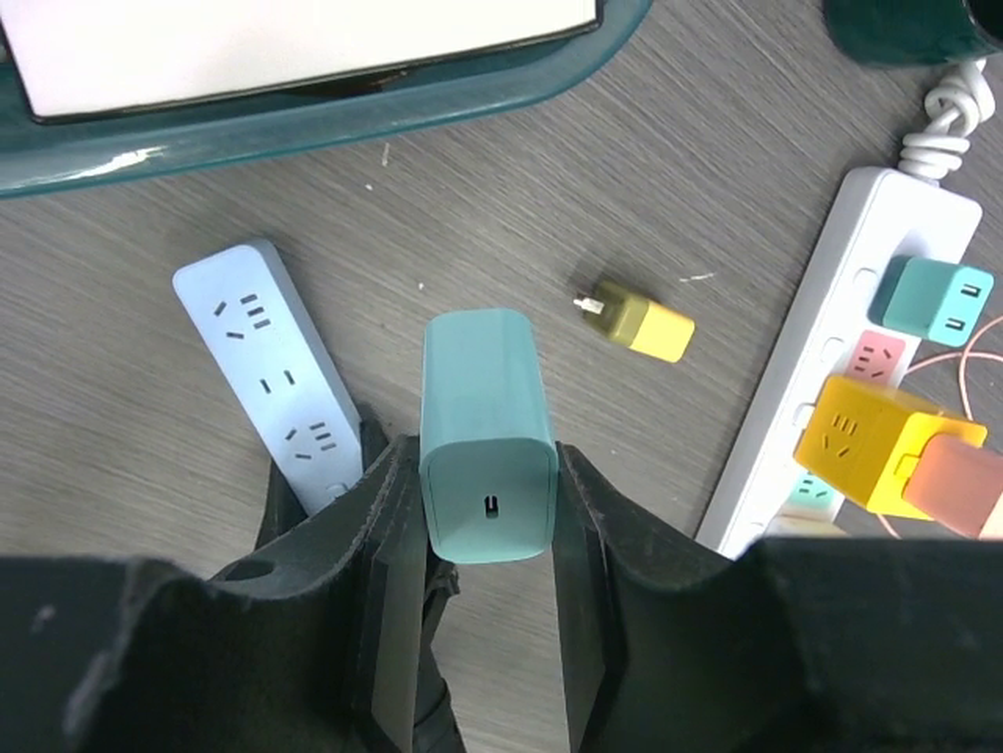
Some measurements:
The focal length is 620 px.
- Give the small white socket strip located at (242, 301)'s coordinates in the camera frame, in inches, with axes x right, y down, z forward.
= (-4.7, -1.4, 11.1)
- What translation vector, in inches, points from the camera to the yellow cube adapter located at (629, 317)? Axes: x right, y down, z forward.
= (2.5, -1.2, 12.3)
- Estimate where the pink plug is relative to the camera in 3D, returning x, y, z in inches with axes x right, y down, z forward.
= (8.8, 2.0, 11.8)
